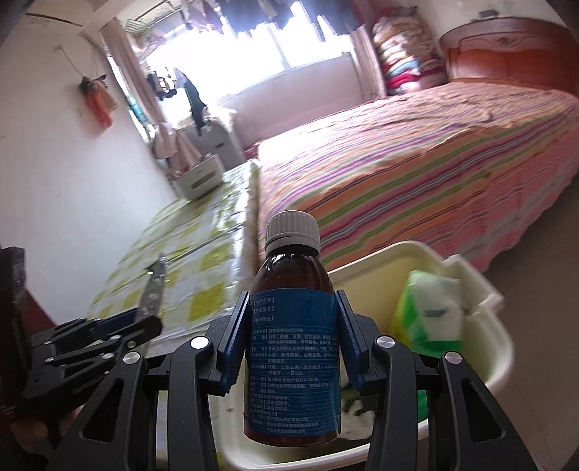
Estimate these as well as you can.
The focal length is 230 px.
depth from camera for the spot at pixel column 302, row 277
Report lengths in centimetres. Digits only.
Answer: 10.0
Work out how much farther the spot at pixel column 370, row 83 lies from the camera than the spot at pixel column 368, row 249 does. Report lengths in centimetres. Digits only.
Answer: 187.9
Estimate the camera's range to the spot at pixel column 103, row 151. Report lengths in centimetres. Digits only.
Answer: 97.8
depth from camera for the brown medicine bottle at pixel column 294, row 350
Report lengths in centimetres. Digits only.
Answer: 8.0
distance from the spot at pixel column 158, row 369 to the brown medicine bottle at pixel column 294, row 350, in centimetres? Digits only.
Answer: 5.1
